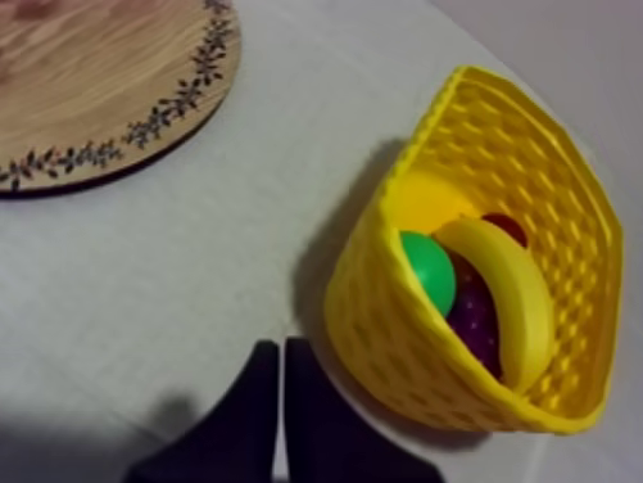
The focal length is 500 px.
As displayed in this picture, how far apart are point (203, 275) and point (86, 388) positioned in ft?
0.298

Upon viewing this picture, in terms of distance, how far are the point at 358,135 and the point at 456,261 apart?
131 millimetres

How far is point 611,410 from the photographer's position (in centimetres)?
38.3

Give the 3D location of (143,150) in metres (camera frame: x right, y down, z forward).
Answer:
(-0.103, -0.053, 0.272)

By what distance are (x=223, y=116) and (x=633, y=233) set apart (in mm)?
502

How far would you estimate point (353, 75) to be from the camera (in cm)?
40.5

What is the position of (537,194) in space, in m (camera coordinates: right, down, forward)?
(0.168, -0.037, 0.363)

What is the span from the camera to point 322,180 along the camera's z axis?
0.339 metres

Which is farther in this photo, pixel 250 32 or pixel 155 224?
pixel 250 32

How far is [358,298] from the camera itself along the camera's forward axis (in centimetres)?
23.3

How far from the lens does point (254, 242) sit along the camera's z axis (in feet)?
0.969

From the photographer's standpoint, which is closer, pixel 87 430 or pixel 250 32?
pixel 87 430

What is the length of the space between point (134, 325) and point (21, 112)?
0.492ft

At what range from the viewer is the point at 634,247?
51.8 cm

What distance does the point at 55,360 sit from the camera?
215 mm

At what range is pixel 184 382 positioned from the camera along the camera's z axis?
0.241 metres

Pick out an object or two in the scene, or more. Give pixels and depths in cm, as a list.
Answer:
- yellow basket (395,355): 22.8 cm
- banana (516,302): 27.0 cm

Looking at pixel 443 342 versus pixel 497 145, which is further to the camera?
pixel 497 145
